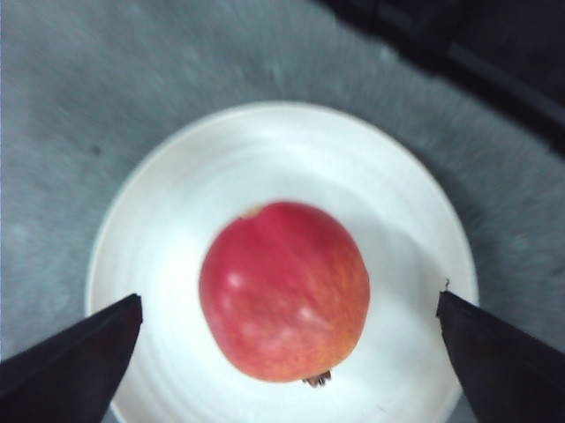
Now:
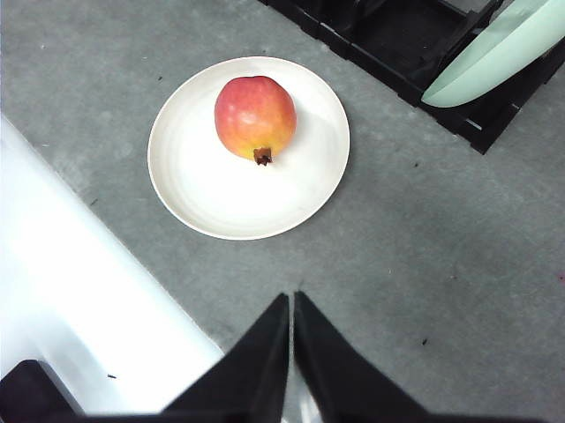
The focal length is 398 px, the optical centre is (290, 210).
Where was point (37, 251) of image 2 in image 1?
out of view
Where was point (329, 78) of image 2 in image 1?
[403, 125]
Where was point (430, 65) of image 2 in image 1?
out of view
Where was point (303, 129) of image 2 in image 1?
[367, 242]
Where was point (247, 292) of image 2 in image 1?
out of view
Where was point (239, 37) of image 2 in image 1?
[222, 51]
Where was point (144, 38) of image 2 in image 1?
[57, 72]
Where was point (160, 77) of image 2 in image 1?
[96, 150]
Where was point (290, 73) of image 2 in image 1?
[329, 134]
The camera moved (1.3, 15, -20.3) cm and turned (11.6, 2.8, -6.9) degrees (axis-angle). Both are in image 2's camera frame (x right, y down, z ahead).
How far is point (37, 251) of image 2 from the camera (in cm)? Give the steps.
In image 1: out of view, so can't triangulate
Estimated depth: about 40.3 cm
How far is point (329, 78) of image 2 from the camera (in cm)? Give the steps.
In image 1: (403, 125)
Lens distortion: small
With the camera's turn undone = (403, 125) rotated by (-11.6, -2.8, 6.9) degrees = (385, 220)
Disparity in y = 220 - 78 = 142 px
Pixels from centre = 220 - 210 = 10 px
Depth = (focal length * move down - pixels from centre * move ahead) / disparity = (398 * 15 - 10 * (-20.3)) / 142 = (5970 - (-203)) / 142 = 6173 / 142 = 43.5 cm
